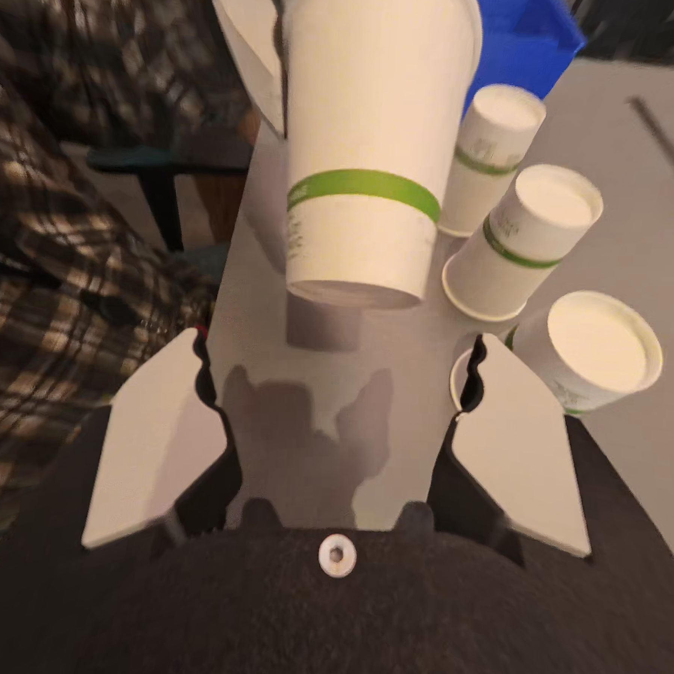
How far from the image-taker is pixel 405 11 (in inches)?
4.15

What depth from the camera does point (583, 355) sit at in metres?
0.165

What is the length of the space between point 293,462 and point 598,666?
8.46 inches

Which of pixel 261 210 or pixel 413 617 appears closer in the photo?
pixel 413 617

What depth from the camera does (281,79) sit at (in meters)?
0.132

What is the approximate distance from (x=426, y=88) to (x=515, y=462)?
0.125m

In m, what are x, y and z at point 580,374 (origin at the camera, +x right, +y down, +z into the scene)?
(0.130, 0.020, 0.159)

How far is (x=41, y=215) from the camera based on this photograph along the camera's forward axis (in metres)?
0.259

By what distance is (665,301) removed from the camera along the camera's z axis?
323mm

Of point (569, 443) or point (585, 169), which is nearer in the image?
point (569, 443)

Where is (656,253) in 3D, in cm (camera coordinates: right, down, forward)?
(37.3, -9.7, 35.4)

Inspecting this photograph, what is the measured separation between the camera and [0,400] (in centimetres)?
21.9

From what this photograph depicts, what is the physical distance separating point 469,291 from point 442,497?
251 mm

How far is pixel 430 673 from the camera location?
0.037m

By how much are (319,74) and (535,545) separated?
0.495 feet

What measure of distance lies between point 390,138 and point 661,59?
3.678 metres

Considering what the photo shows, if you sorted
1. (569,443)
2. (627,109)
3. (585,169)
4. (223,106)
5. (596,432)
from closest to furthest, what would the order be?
(569,443) → (596,432) → (223,106) → (585,169) → (627,109)

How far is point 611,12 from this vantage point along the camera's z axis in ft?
5.503

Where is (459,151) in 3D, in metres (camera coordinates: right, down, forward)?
(0.116, -0.176, 0.293)

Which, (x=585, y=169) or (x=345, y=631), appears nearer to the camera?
(x=345, y=631)

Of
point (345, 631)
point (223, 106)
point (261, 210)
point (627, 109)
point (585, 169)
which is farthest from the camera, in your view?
point (627, 109)

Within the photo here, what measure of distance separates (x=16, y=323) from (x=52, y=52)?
8.68 inches

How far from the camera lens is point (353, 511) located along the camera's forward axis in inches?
8.68
